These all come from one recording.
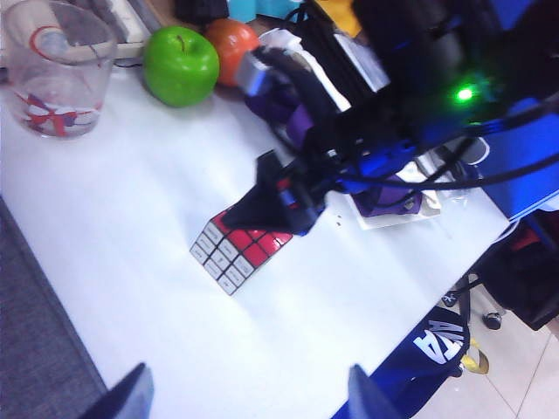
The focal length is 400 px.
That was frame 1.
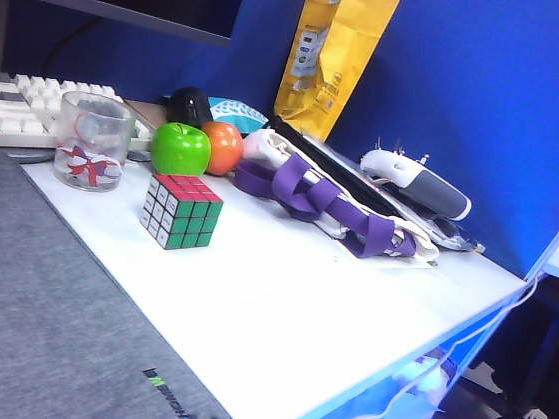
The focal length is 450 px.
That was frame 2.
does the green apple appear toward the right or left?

left

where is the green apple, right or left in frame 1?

left

